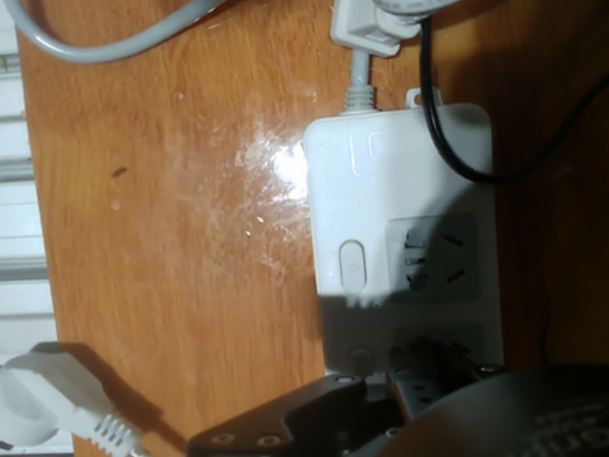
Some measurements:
viewer distance to the surface at (594,348) - 24.2 cm
viewer distance to the surface at (574,268) - 23.9 cm
viewer distance to the surface at (489,70) - 23.2 cm
viewer distance to the surface at (416,338) - 21.8 cm
viewer distance to the surface at (246,122) - 24.6 cm
viewer distance to the surface at (490,210) - 20.9 cm
lens-to-surface at (179,188) distance - 25.3 cm
straight-line distance the surface at (574,268) to the surface at (490,210) - 5.9 cm
